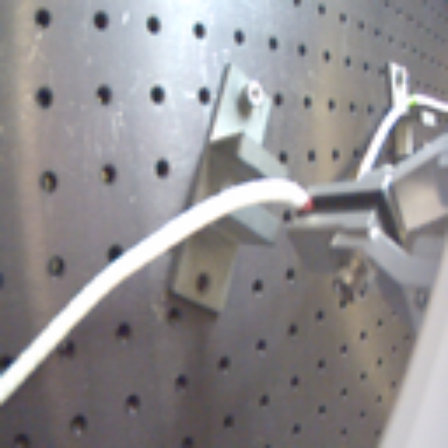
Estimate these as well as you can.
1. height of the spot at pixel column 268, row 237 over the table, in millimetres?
28 millimetres
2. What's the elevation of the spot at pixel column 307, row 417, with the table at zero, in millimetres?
0 millimetres
